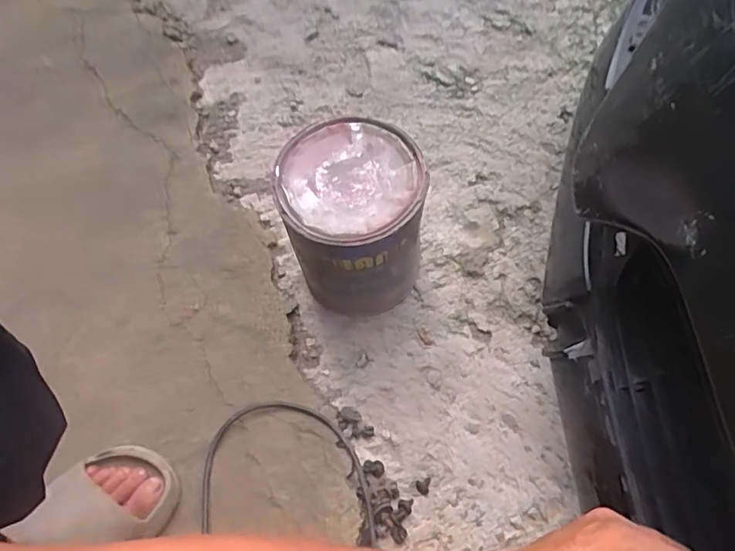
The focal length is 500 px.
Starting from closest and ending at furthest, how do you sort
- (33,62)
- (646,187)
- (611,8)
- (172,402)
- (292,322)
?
(646,187) < (172,402) < (292,322) < (33,62) < (611,8)

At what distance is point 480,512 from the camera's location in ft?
1.90

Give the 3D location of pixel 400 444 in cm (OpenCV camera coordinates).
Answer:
(4.0, 20.6, 61.2)

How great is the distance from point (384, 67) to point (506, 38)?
23.4cm

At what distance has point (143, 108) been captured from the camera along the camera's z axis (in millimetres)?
820

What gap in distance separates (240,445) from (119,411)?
0.504 feet

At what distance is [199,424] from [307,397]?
13.3 centimetres

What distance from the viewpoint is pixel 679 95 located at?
0.30 metres

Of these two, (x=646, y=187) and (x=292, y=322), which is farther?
(x=292, y=322)

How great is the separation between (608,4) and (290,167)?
814 millimetres

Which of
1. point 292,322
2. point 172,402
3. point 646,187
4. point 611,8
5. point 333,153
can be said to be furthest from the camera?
point 611,8

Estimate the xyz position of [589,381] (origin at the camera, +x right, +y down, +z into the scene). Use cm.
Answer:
(18.9, 9.0, 42.7)

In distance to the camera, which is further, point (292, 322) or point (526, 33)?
point (526, 33)

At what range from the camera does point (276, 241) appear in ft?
2.46

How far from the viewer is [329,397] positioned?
0.64 m

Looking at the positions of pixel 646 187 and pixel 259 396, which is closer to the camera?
pixel 646 187

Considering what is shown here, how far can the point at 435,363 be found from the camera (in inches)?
25.66

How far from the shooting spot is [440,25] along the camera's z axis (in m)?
0.90

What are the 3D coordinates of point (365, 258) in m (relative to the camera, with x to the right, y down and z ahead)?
(-0.002, -0.017, 0.529)

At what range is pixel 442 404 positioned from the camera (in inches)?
24.79

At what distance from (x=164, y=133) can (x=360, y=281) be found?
18.46 inches

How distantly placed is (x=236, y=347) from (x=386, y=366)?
0.644ft

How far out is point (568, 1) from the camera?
3.099ft
